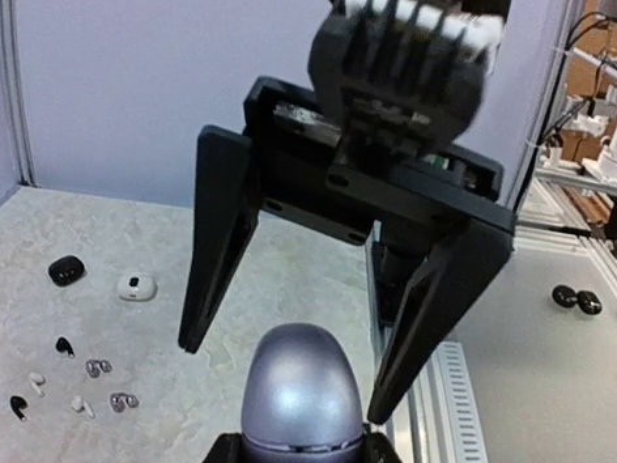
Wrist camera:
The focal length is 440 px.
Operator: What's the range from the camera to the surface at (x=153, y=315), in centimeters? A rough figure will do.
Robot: I'd say 56 cm.
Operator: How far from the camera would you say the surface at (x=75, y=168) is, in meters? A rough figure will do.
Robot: The camera is 0.84 m from the surface at (x=75, y=168).
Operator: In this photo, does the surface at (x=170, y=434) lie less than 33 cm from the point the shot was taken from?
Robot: No.
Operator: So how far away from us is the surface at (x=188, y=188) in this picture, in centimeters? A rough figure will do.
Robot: It's roughly 85 cm from the lens.
